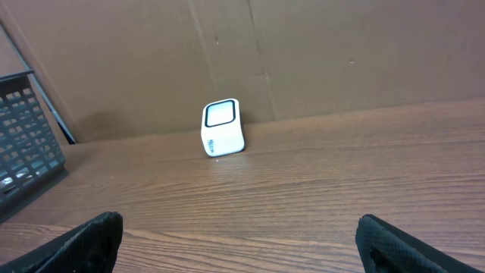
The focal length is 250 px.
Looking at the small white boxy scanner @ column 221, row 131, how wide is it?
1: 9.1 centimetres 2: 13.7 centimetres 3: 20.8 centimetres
1
